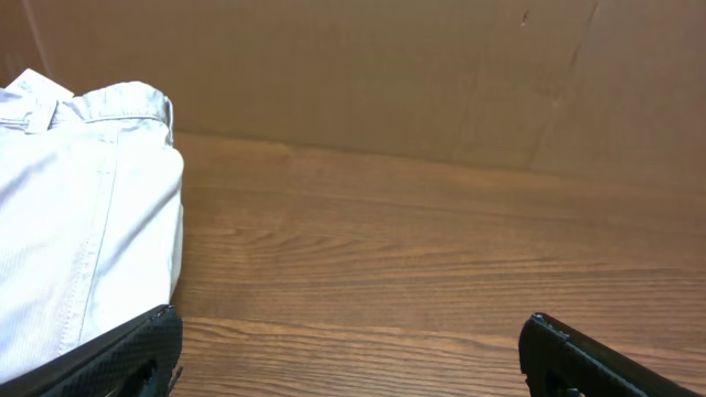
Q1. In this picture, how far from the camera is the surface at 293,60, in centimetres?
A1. 54.3cm

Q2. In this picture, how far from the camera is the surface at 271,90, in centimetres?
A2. 56.7cm

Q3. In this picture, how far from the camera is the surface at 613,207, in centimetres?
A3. 57.0cm

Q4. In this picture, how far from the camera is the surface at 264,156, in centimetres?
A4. 56.0cm

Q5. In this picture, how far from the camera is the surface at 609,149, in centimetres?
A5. 63.4cm

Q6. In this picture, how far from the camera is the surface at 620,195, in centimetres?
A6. 61.2cm

